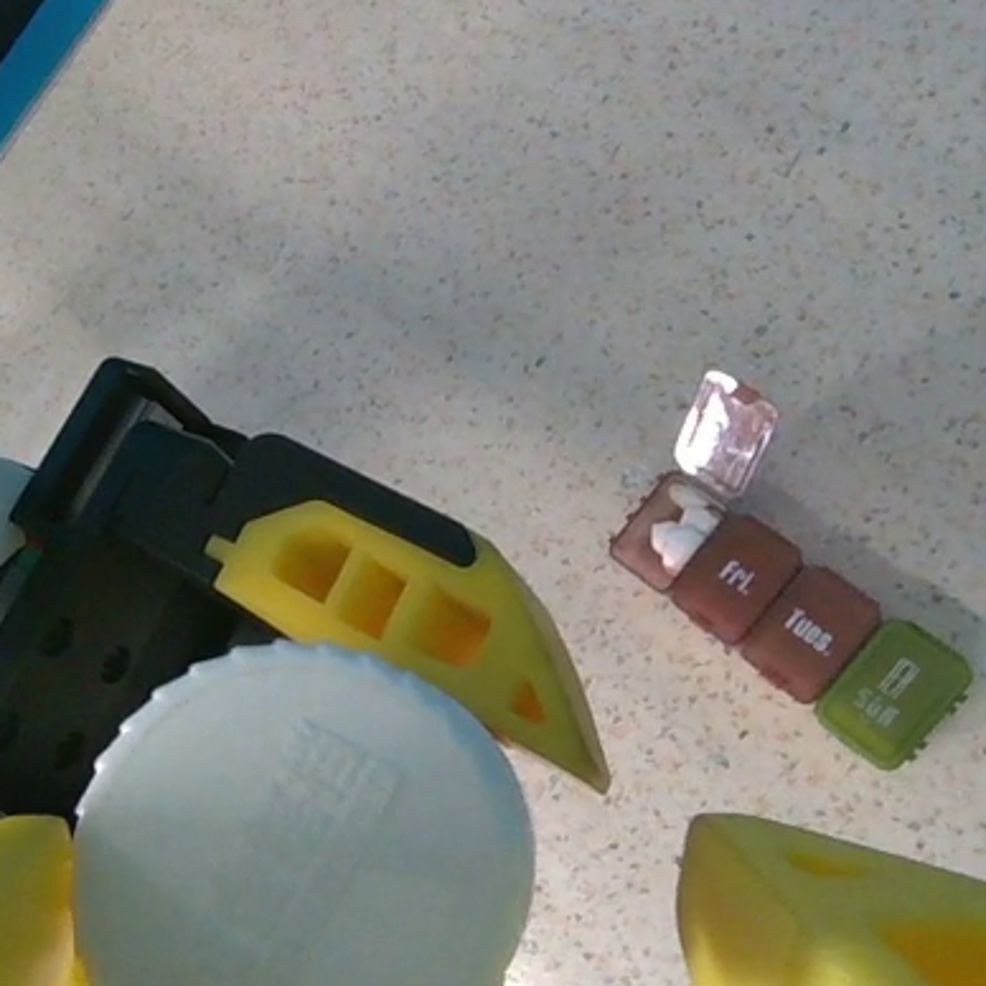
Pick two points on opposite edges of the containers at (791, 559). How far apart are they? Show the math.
True span ≈ 11.2 cm
Edges: (676, 467), (962, 695)
Span in the image = sqrt((962 - 676)^2 + (695 - 467)^2) = 366 px
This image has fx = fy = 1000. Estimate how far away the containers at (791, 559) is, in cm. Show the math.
Depth = focal length * true span / span in the image = 1000 * 11.2 / 366 = 30.6 cm
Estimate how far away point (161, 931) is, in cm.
8.5
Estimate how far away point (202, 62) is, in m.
0.557
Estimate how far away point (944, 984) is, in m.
0.070
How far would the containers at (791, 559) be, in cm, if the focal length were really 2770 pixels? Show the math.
Depth = focal length * true span / span in the image = 2770 * 11.2 / 366 = 84.8 cm
